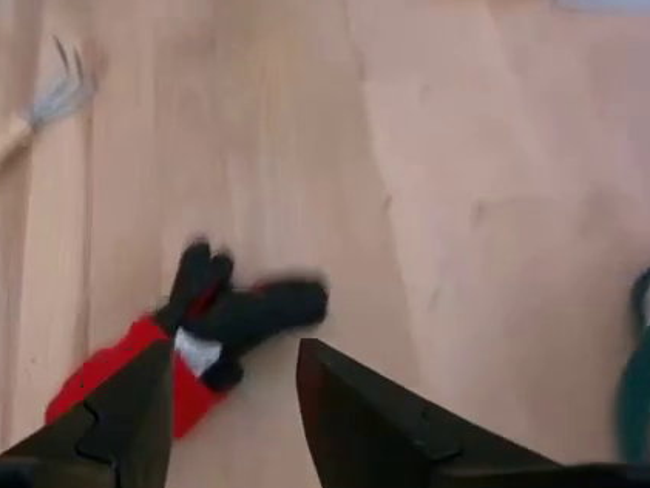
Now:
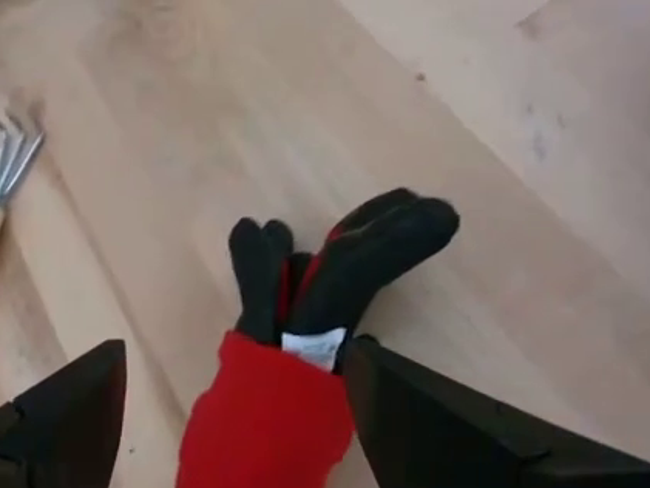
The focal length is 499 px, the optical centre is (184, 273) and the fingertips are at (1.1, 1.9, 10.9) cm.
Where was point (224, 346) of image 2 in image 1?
[138, 323]
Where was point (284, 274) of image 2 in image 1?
[207, 294]
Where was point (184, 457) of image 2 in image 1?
[67, 380]
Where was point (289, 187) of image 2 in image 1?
[252, 227]
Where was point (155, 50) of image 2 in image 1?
[214, 71]
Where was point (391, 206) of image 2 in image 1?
[288, 290]
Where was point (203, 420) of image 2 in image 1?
[93, 362]
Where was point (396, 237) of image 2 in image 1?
[277, 308]
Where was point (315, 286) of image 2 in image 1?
[217, 315]
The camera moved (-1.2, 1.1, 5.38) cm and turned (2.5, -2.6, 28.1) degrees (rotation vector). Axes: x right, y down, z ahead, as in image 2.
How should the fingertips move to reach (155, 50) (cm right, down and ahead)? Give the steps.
Same point in image 1: (214, 71)
Lens distortion: small
Without the rotation = (214, 71) rotated by (-2.5, 2.6, -28.1) degrees = (143, 99)
Shift in y = 99 − 50 = 49 px
Pixels from centre = 99 − 273 = -174 px
Depth = (focal length × move down − pixels from centre × move ahead) ÷ shift = (499 × 1.1 − (-174) × 5.38) ÷ 49 = (548.9 − (-936.12)) ÷ 49 = 1485.02 ÷ 49 = 30.3 cm
Right of the camera = (x − centre x) × depth ÷ focal length = (155 − 184) × 30.3 ÷ 499 = -1.8 cm
Down from the camera = (y − centre y) × depth ÷ focal length = (50 − 273) × 30.3 ÷ 499 = -13.5 cm
Offset = (right, down, depth) − fingertips = (-1.8, -13.5, 30.3) − (1.1, 1.9, 10.9) = (-2.9, -15.4, 19.4) cm
Between the fingers? no
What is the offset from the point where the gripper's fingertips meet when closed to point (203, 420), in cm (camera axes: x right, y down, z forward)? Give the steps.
Same point in image 1: (93, 362)
Lens distortion: small
Without the rotation = (93, 362) rotated by (-2.5, 2.6, -28.1) degrees = (173, 411)
Shift in x = 173 − 203 = -30 px
Pixels from centre = 173 − 184 = -11 px
Depth = (focal length × move right − pixels from centre × move ahead) ÷ shift = (499 × (-1.2) − (-11) × 5.38) ÷ (-30) = (-598.8 − (-59.18)) ÷ (-30) = -539.62 ÷ (-30) = 18.0 cm
Right of the camera = (x − centre x) × depth ÷ focal length = (203 − 184) × 18.0 ÷ 499 = 0.7 cm
Down from the camera = (y − centre y) × depth ÷ focal length = (420 − 273) × 18.0 ÷ 499 = 5.3 cm
Offset = (right, down, depth) − fingertips = (0.7, 5.3, 18.0) − (1.1, 1.9, 10.9) = (-0.4, 3.4, 7.1) cm
Between the fingers? no
